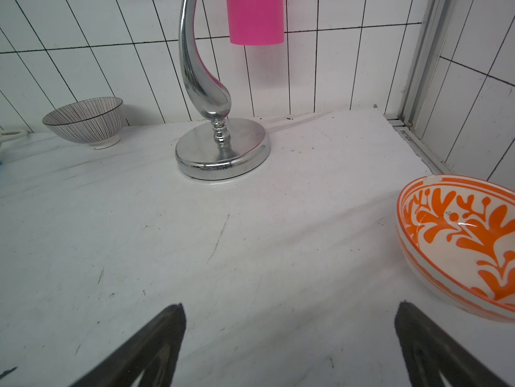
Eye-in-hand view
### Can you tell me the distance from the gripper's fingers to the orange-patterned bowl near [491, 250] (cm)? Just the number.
19.8

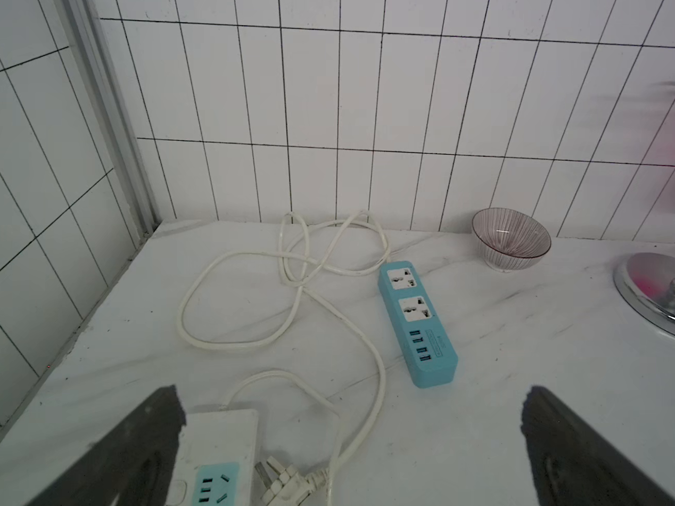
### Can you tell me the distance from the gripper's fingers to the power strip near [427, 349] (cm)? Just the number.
31.7

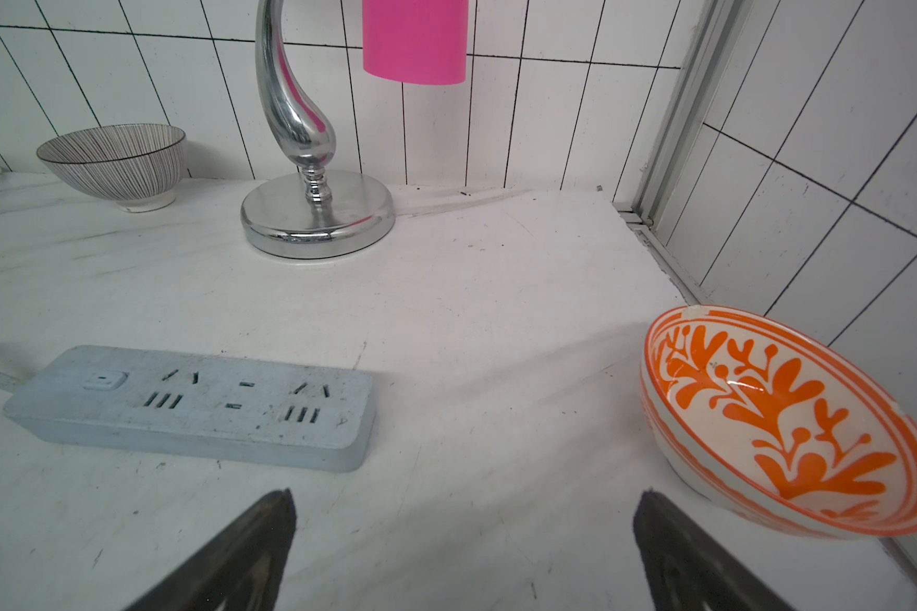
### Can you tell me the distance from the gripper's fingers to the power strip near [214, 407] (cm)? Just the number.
15.8

